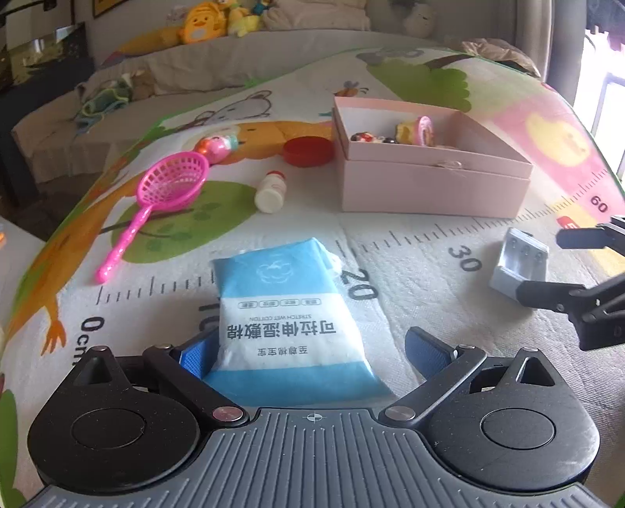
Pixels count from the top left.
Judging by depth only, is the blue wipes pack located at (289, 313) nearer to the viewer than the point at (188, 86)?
yes

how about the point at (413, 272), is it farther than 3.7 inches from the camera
yes

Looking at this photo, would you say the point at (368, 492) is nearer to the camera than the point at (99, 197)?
yes

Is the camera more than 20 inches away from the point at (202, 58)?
yes

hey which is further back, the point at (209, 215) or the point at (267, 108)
the point at (267, 108)

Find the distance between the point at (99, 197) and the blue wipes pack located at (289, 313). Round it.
about 18 inches

